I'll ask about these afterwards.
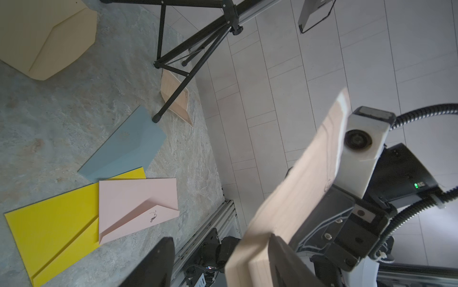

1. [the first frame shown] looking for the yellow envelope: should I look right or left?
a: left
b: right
a
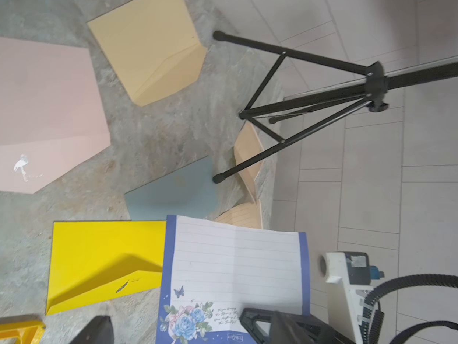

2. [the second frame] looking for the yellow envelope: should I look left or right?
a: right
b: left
b
